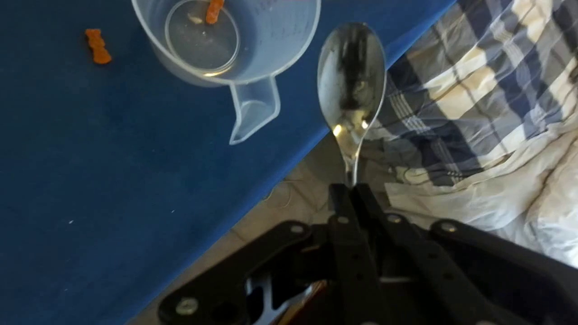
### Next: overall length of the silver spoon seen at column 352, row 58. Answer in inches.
3.3in or so.

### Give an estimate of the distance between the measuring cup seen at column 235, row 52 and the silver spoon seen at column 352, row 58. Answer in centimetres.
My estimate is 22.0cm.

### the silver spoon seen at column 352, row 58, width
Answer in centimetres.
Close to 3.1cm.

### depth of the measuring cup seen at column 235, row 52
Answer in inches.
I'd say 13.9in.

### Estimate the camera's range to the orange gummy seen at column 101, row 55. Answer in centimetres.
29.4cm.

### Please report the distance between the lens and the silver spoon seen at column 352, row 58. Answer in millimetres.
That's 165mm.

